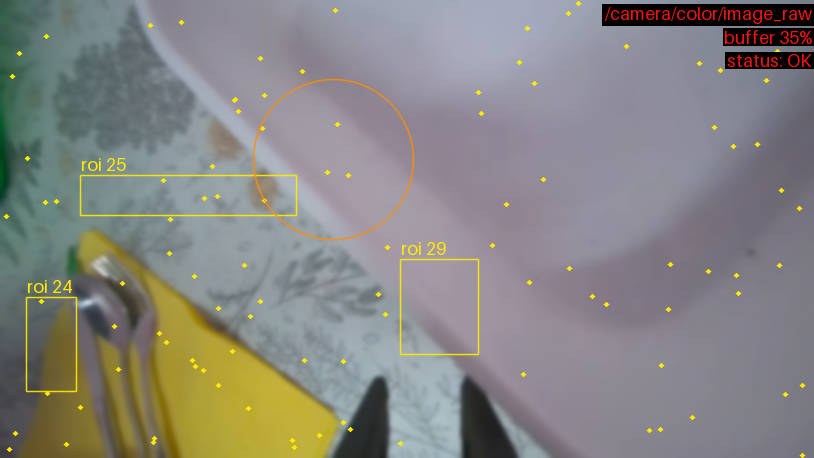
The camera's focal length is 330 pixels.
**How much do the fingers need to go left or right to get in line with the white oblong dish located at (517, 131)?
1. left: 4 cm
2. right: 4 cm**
2.

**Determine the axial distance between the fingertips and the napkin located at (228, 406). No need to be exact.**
5 cm

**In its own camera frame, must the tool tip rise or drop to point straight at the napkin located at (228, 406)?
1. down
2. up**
1.

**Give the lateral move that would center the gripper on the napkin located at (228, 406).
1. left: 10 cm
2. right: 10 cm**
1.

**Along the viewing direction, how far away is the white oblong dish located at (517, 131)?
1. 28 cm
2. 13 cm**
2.

